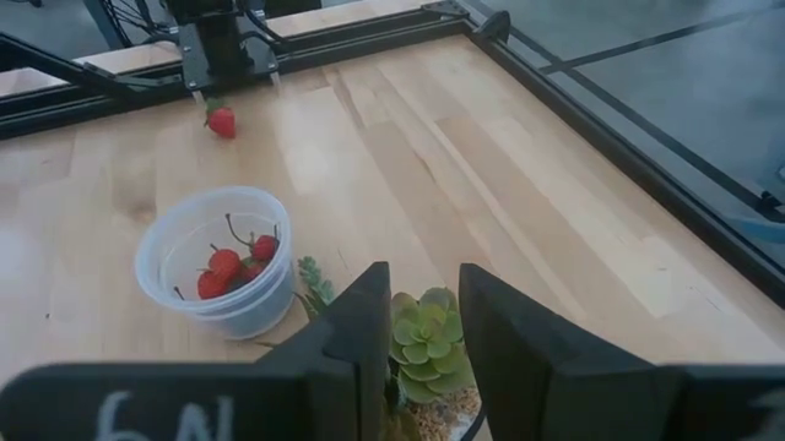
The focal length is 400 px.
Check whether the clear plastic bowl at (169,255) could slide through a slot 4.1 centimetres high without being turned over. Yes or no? no
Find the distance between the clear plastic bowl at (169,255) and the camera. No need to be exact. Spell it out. twenty-nine centimetres
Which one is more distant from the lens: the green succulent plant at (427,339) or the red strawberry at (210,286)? the red strawberry
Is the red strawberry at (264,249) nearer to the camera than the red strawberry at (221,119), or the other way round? the red strawberry at (264,249)
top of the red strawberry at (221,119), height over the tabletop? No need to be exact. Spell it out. three centimetres
